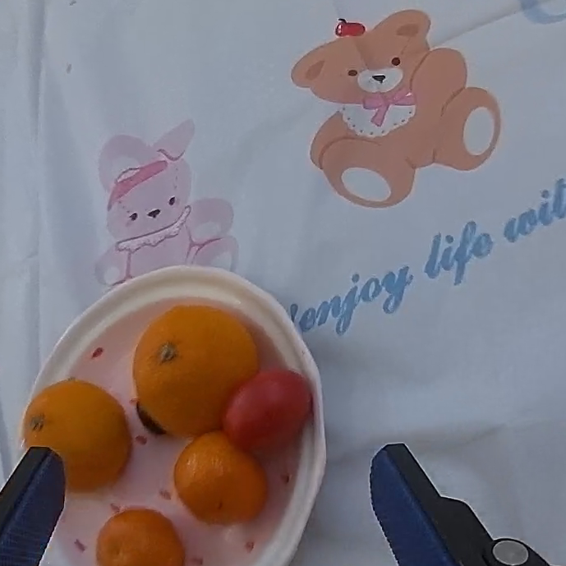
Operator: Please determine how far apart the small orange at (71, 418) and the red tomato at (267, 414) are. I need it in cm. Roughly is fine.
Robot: About 11 centimetres
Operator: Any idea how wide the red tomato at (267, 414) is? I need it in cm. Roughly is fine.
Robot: About 4 centimetres
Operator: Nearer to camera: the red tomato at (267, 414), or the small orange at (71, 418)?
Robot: The red tomato
